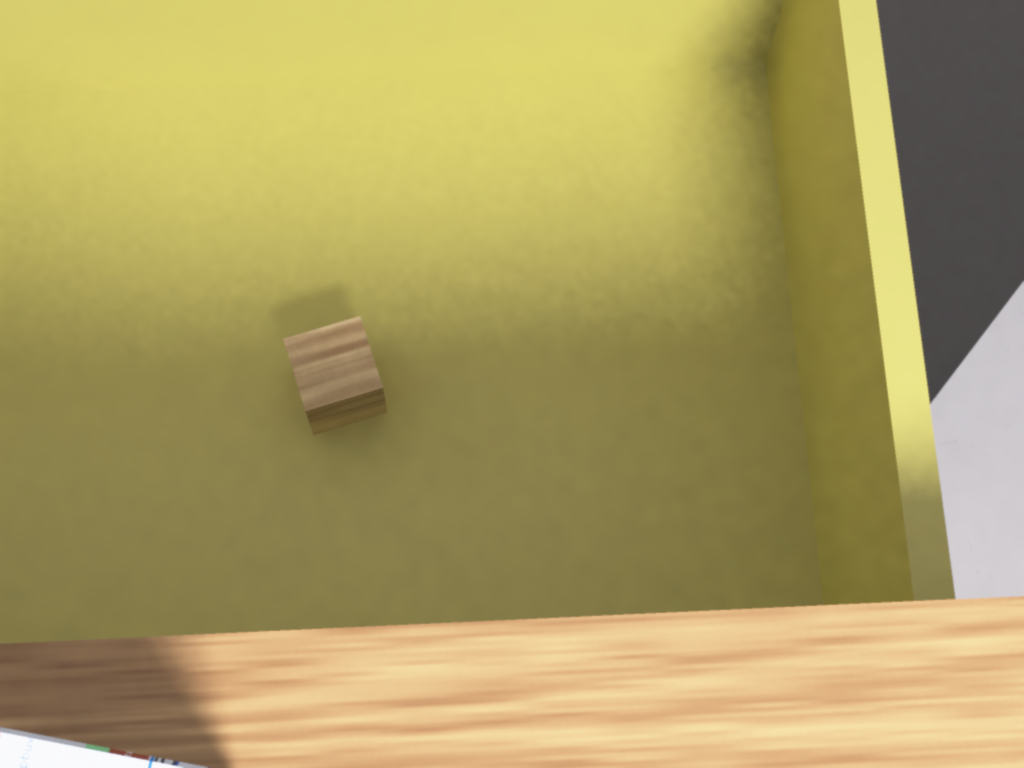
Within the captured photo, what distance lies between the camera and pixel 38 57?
1.464ft

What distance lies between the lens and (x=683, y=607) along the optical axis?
42.0 cm

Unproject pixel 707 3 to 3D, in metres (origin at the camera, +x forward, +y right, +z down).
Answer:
(0.437, 0.049, -0.095)

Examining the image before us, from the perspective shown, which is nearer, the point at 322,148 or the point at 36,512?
the point at 36,512

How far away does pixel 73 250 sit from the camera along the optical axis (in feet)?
1.47

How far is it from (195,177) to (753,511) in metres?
0.17

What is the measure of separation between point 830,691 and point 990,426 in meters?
1.44

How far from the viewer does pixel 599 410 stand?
43.6 centimetres

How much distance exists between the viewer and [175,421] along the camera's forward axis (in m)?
0.43

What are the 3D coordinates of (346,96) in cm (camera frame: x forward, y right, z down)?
(46.4, -4.4, -7.6)

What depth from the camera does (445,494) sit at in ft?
1.41

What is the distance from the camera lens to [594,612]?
16.53 inches

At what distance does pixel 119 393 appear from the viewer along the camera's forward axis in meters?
0.44

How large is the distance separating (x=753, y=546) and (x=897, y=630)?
0.424 ft

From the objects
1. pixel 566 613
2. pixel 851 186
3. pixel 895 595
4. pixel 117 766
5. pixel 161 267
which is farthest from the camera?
pixel 161 267

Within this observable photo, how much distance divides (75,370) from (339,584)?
0.09 m

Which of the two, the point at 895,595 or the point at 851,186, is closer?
the point at 895,595

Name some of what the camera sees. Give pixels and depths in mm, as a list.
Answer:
- block (336,375): 418 mm
